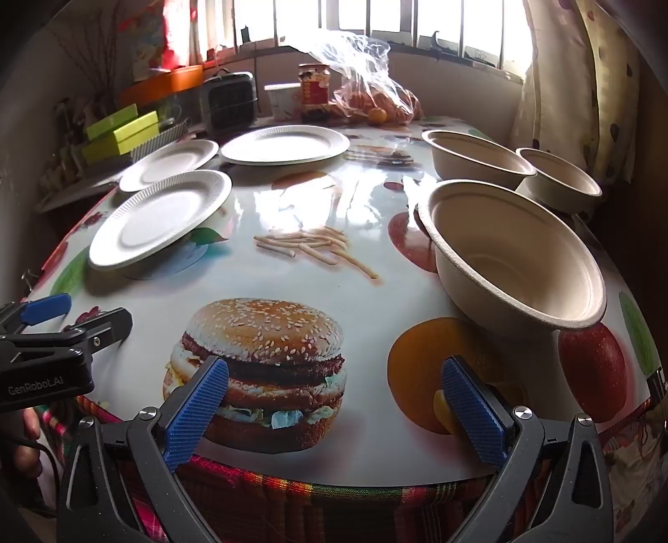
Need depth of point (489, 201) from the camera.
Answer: ~15.6 cm.
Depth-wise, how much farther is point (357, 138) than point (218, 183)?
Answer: ~12.8 cm.
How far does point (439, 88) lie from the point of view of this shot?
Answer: ~54.0 cm.
